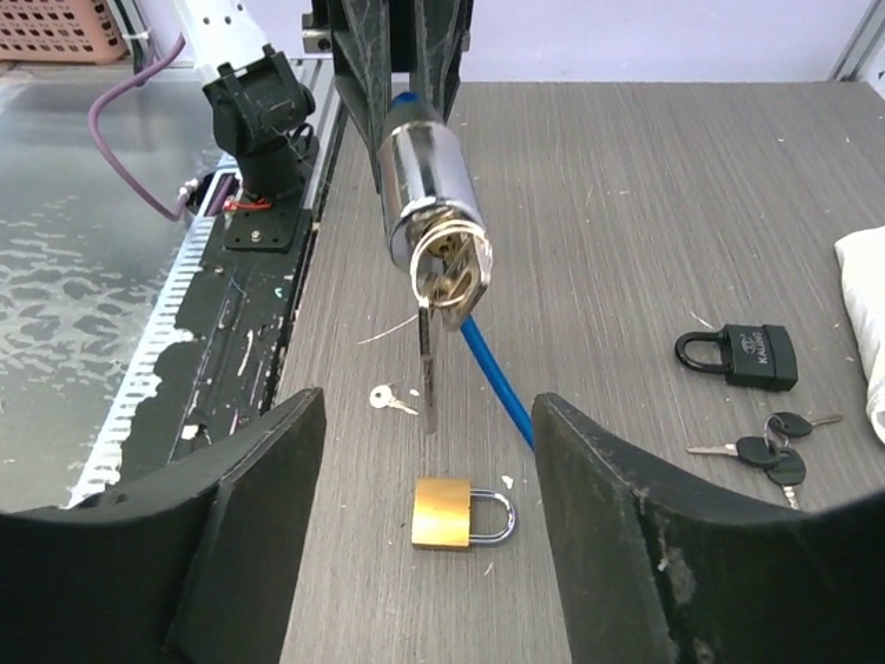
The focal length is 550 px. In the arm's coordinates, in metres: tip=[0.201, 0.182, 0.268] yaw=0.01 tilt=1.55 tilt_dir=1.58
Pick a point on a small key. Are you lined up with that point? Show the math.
Small key: pixel (382, 397)
Going straight down, the gripper lands at: (427, 403)
Gap right in the picture: about -0.037 m
Gap up in the picture: about 0.164 m
Picture right, in the arm's axes = (cos(yaw), sin(yaw)) = (cos(0.01), sin(0.01)) = (1.000, 0.010)
Picture up, in the arm's axes = (-sin(yaw), cos(yaw)) = (-0.010, 1.000)
Move = gap right * picture right + gap up * picture up = -0.037 * (1.000, 0.010) + 0.164 * (-0.010, 1.000) = (-0.039, 0.164) m
Goal = tip + move = (0.201, 0.182) + (-0.039, 0.164) = (0.162, 0.346) m
Distance to move = sqrt((-0.039)^2 + 0.164^2) = 0.169 m
Lined up (within 0.02 m)? 0.169 >= 0.02, so no
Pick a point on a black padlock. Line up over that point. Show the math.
Black padlock: pixel (757, 353)
Going straight down, the gripper lands at: (427, 403)
Gap right in the picture: about 0.267 m
Gap up in the picture: about 0.184 m
Picture right, in the arm's axes = (cos(yaw), sin(yaw)) = (cos(0.01), sin(0.01)) = (1.000, 0.010)
Picture up, in the arm's axes = (-sin(yaw), cos(yaw)) = (-0.010, 1.000)
Move = gap right * picture right + gap up * picture up = 0.267 * (1.000, 0.010) + 0.184 * (-0.010, 1.000) = (0.265, 0.187) m
Goal = tip + move = (0.201, 0.182) + (0.265, 0.187) = (0.466, 0.369) m
Distance to move = sqrt(0.265^2 + 0.187^2) = 0.324 m
Lined up to begin with (within 0.02 m)? 0.324 >= 0.02, so no
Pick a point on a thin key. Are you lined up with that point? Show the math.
Thin key: pixel (791, 425)
Going straight down, the gripper lands at: (427, 403)
Gap right in the picture: about 0.279 m
Gap up in the picture: about 0.126 m (as if seen from straight overhead; perspective puts the point's pixel below the landing spot)
Picture right, in the arm's axes = (cos(yaw), sin(yaw)) = (cos(0.01), sin(0.01)) = (1.000, 0.010)
Picture up, in the arm's axes = (-sin(yaw), cos(yaw)) = (-0.010, 1.000)
Move = gap right * picture right + gap up * picture up = 0.279 * (1.000, 0.010) + 0.126 * (-0.010, 1.000) = (0.278, 0.129) m
Goal = tip + move = (0.201, 0.182) + (0.278, 0.129) = (0.479, 0.311) m
Distance to move = sqrt(0.278^2 + 0.129^2) = 0.306 m
Lined up (within 0.02 m)? 0.306 >= 0.02, so no
